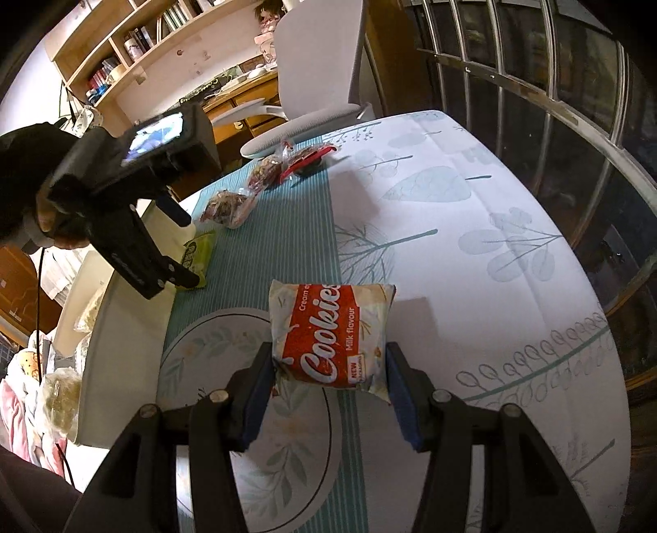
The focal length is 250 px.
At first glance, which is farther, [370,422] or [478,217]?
[478,217]

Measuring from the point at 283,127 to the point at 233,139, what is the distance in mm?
692

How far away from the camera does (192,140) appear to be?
0.389 feet

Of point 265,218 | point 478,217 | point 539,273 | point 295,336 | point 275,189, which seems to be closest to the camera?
point 295,336

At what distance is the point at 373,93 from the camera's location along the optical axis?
0.67 metres

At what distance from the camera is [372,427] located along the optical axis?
0.13 m

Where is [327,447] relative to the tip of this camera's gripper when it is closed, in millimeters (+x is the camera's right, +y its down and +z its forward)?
(-2, 66, 3)

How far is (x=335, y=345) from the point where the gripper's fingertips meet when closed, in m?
0.02

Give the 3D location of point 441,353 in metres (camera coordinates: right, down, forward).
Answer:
(0.069, 0.045, 0.142)

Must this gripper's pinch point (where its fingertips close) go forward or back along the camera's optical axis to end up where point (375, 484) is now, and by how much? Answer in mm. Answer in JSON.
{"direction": "back", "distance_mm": 18}

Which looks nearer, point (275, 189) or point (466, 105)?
point (275, 189)

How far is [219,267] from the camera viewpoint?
251 millimetres

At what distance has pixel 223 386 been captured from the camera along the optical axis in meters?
0.18

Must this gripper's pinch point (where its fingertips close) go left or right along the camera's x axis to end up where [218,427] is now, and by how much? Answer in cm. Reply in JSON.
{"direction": "left", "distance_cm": 3.3}

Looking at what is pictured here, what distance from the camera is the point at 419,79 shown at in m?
0.50

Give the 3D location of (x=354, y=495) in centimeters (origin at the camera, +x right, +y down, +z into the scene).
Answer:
(1.4, 12.8, 11.0)

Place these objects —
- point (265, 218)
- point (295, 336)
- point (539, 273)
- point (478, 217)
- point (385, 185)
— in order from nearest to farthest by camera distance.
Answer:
point (295, 336) < point (539, 273) < point (478, 217) < point (385, 185) < point (265, 218)

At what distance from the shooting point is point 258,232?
0.852ft

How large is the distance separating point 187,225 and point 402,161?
0.868 ft

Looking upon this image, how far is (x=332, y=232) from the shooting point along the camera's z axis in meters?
0.22

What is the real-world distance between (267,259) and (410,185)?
0.513 ft

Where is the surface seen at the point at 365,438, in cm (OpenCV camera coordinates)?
(2.1, 9.4, 12.9)

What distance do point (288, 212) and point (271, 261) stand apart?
2.56 inches

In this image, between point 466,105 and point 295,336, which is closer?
point 295,336

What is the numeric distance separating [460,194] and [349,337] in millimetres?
179

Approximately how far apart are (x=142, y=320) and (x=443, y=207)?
301mm

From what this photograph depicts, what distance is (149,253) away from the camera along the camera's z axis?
6.26 inches
